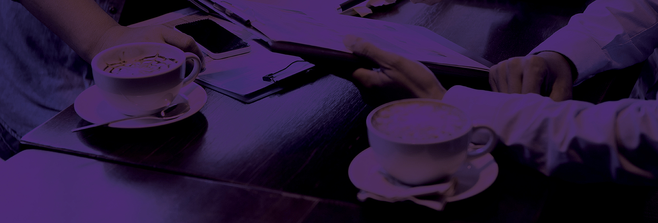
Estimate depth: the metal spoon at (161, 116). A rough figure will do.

56 centimetres

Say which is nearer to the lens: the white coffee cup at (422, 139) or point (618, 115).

the white coffee cup at (422, 139)

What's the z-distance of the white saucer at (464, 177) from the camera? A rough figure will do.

43 centimetres

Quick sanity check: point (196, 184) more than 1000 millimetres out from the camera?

no

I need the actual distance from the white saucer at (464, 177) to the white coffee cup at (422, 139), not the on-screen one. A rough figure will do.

7 centimetres

